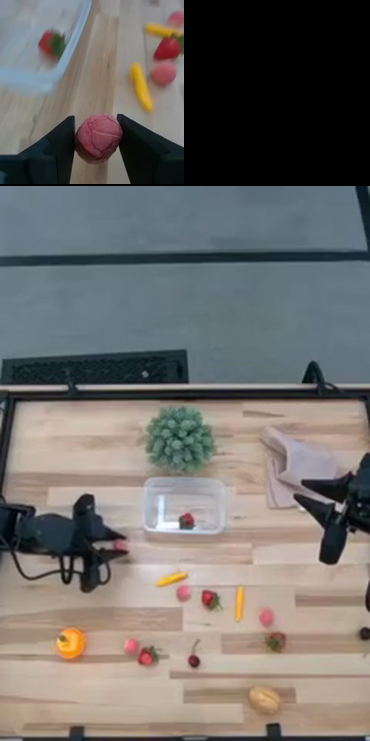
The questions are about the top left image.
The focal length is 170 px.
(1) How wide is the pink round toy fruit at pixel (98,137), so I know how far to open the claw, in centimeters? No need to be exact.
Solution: I'd put it at 3 centimeters.
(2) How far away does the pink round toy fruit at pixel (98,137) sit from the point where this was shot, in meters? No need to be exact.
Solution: I'd say 0.08 meters.
